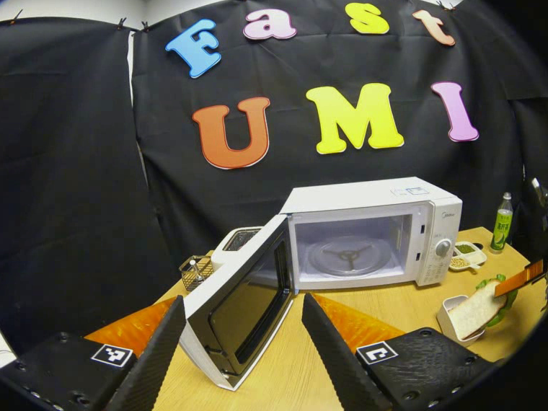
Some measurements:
camera to point (183, 103) distance pls
(A) 0.764 m
(B) 1.156 m
=> (A)
Which object, point (257, 256) or point (260, 151), has more distance to the camera?
(A) point (260, 151)
(B) point (257, 256)
=> (A)
depth from camera for point (308, 30)
(A) 0.656 m
(B) 1.285 m
(C) 2.519 m
=> (A)
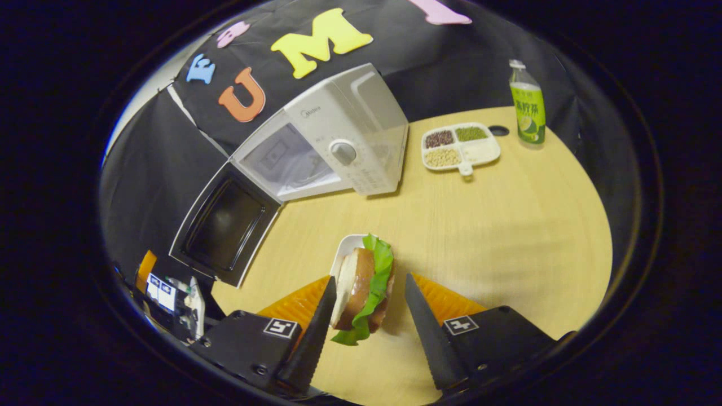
camera to point (382, 103) distance pls
(A) 0.189 m
(B) 0.311 m
=> (B)
Which object, point (441, 271) or point (227, 219), has more distance to the camera?
(A) point (227, 219)
(B) point (441, 271)
=> (A)
depth from camera for point (334, 156)
(A) 0.266 m
(B) 0.139 m
=> (A)
